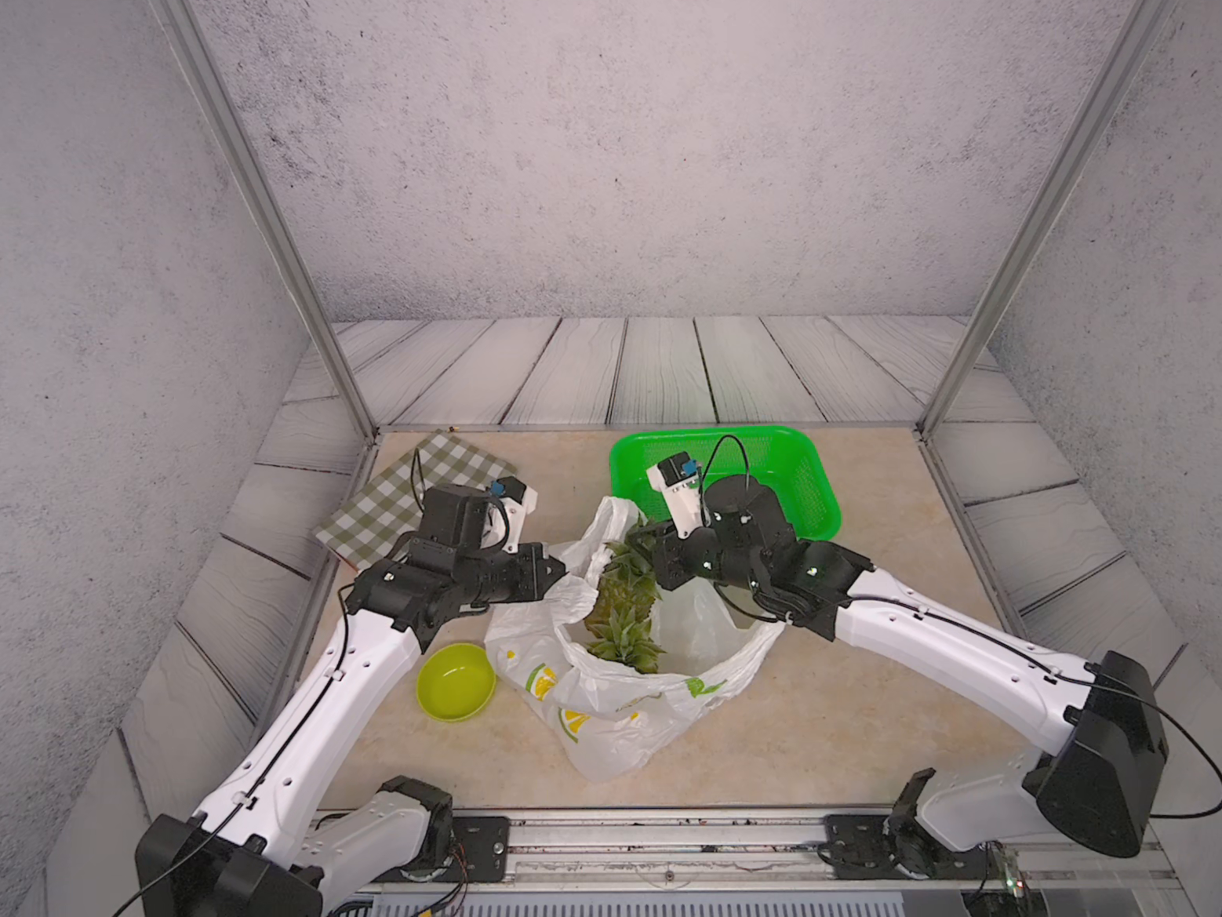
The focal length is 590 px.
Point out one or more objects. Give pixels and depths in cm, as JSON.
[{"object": "aluminium base rail", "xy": [860, 846], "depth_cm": 74.4}, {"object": "lime green bowl", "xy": [456, 683], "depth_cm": 86.3}]
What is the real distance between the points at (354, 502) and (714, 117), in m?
0.88
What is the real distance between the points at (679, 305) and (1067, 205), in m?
0.60
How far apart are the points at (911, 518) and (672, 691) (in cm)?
64.1
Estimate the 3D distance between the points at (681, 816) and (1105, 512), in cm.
72.0
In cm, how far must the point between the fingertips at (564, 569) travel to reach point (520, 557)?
10.3
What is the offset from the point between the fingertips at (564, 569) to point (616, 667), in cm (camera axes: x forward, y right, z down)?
-8.4, 6.7, 9.9
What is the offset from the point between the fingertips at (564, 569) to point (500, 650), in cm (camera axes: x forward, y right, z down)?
3.9, -8.9, 11.7
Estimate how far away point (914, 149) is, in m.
0.86
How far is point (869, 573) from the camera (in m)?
0.54
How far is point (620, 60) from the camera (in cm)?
78.1
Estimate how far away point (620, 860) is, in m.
0.74
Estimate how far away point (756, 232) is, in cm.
96.5
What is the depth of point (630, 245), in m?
0.98
